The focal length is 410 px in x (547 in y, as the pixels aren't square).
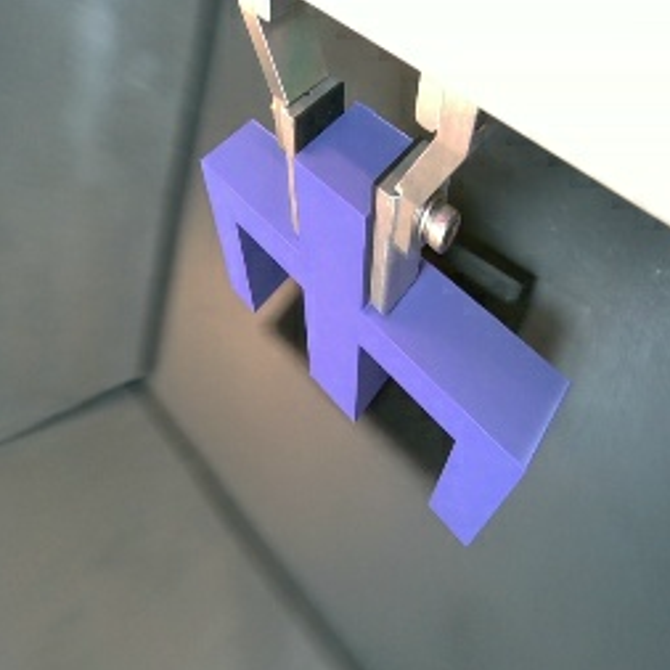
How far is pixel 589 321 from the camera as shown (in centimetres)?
19.2

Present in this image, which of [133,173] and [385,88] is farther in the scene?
[133,173]

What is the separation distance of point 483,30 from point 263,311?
0.813ft

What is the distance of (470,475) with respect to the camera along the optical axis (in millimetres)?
145

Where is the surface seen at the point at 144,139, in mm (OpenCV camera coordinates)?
(-148, -115, 318)

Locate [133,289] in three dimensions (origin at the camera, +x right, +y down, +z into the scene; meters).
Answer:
(-0.176, -0.030, 0.357)

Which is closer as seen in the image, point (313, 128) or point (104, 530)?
point (313, 128)

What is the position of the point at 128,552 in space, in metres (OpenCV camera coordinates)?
(-0.171, 0.135, 0.336)

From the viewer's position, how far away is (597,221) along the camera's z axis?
0.187 meters

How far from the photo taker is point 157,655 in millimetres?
303

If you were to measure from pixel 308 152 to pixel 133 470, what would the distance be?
0.318 m

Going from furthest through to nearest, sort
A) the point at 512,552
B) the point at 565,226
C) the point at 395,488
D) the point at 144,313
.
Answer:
the point at 144,313 > the point at 395,488 > the point at 512,552 > the point at 565,226

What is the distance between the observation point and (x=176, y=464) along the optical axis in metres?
0.363

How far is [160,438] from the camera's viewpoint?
1.230ft

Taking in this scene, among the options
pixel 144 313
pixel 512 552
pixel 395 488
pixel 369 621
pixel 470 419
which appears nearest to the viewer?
pixel 470 419

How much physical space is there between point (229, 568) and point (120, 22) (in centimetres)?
31.5

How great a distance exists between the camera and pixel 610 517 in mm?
195

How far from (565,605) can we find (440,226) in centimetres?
18.2

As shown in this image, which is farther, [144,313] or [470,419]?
[144,313]

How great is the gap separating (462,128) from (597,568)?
0.187 meters

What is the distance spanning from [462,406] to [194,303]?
27.1cm

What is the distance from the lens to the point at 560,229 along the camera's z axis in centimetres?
19.5

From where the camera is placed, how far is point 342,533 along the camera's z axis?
0.932 feet
